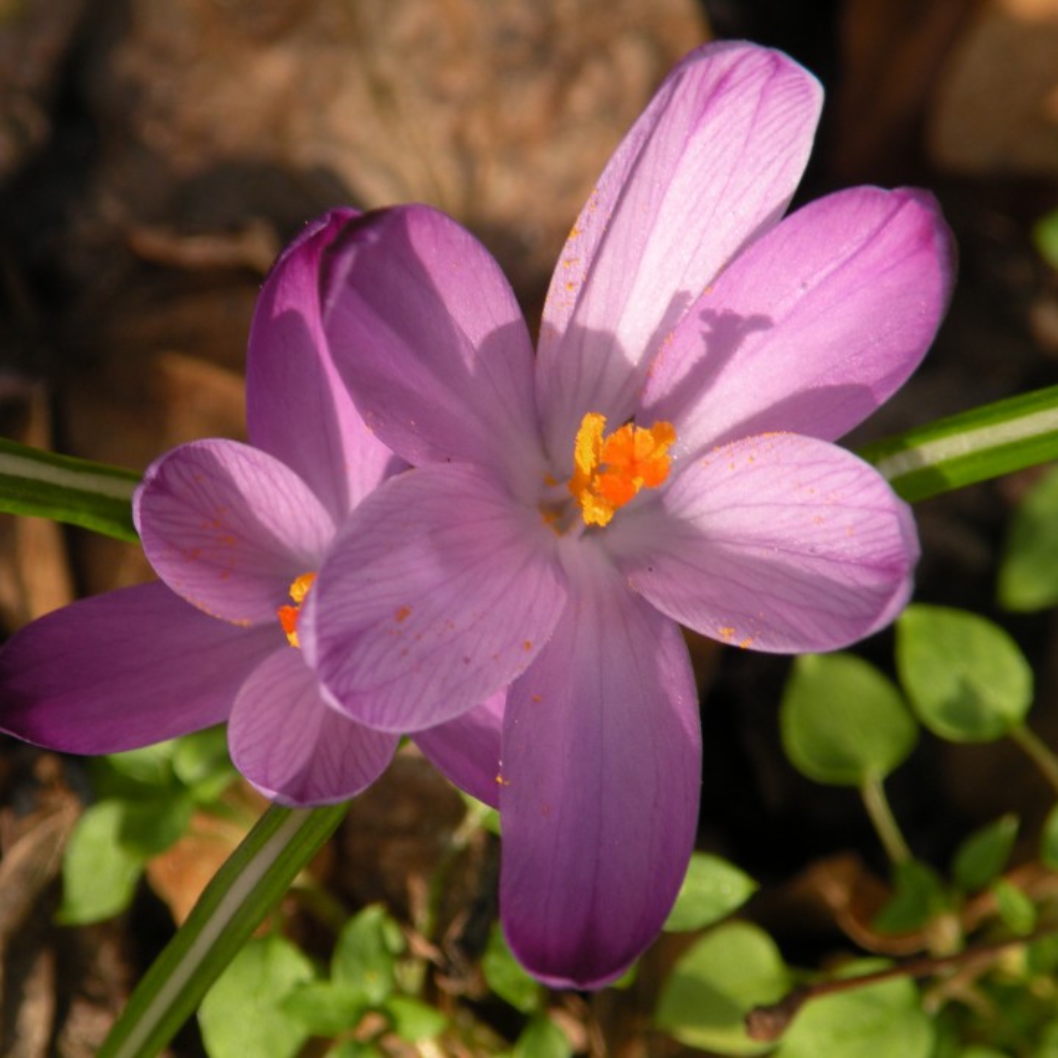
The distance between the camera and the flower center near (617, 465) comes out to fourteen centimetres.
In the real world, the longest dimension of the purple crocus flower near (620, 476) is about six centimetres.
